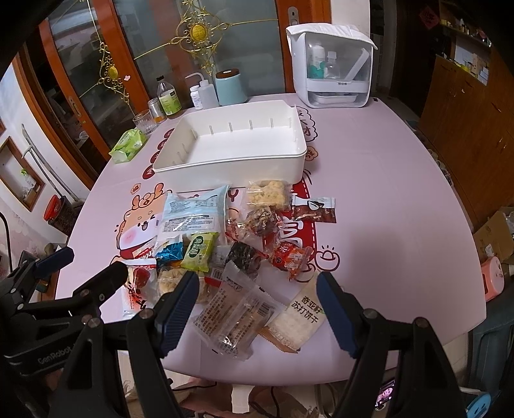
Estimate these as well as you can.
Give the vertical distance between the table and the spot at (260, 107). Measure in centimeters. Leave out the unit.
7.1

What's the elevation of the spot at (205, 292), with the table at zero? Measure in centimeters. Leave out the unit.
2.1

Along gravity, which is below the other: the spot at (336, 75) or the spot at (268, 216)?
spot at (268, 216)

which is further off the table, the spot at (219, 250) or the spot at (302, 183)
spot at (219, 250)

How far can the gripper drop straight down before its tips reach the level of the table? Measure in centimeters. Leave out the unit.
17.0

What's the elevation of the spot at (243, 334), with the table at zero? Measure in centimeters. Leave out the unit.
3.7

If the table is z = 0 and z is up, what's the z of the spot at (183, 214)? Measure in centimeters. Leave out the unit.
3.3

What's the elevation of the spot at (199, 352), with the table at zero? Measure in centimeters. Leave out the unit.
0.0

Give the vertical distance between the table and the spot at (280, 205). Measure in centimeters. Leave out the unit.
2.3

